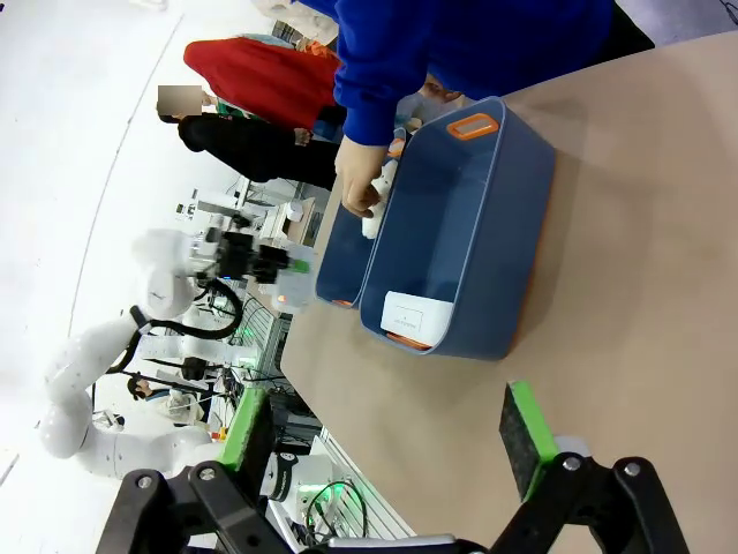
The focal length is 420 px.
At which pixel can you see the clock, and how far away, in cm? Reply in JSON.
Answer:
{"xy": [416, 315], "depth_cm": 44.3}

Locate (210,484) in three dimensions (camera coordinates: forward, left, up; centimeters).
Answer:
(9.3, 4.1, -5.1)

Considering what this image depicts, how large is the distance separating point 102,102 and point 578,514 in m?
5.25

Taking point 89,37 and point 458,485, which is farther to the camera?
point 89,37

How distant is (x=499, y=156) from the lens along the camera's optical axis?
1.209 ft

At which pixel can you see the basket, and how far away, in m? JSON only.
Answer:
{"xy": [490, 221], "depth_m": 0.374}

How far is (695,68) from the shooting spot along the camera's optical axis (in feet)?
0.87

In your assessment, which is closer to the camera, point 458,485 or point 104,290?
point 458,485

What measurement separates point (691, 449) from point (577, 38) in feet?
1.77

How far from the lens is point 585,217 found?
0.37 metres

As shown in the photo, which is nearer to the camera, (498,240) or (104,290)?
(498,240)

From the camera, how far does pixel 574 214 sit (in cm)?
38.3

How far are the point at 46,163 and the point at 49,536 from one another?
4.01 meters

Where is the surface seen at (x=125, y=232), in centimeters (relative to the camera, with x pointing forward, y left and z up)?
(405.3, 270.2, 58.0)

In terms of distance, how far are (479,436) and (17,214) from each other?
5129 millimetres

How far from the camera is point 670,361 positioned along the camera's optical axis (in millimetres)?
258

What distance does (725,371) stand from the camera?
21.3cm

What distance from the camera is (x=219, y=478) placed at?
0.313 feet

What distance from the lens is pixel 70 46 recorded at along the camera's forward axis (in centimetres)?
341.8
